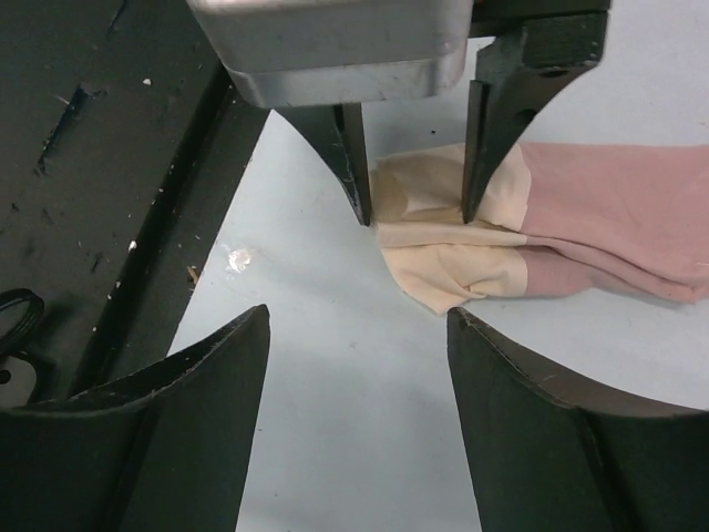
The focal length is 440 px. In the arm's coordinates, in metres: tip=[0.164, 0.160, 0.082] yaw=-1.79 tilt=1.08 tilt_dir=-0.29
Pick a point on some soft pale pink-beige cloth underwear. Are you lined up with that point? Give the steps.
Soft pale pink-beige cloth underwear: at (574, 218)
Spot straight below the gripper: (338, 329)
Offset right in the image ≈ 0.124 m
Offset up in the image ≈ 0.056 m
Image right, in the arm's axes = (cos(yaw), sin(yaw)) = (cos(-1.79), sin(-1.79)) = (-0.217, -0.976)
Image up, in the arm's axes = (-sin(yaw), cos(yaw)) = (0.976, -0.217)
Move = offset right * image right + offset up * image up = 0.124 * (-0.217, -0.976) + 0.056 * (0.976, -0.217) = (0.028, -0.133) m
Target = tip + move = (0.164, 0.160) + (0.028, -0.133) = (0.192, 0.027) m
Length of the move = sqrt(0.028^2 + (-0.133)^2) = 0.136 m
Lined up (within 0.02 m)? 0.136 >= 0.02, so no
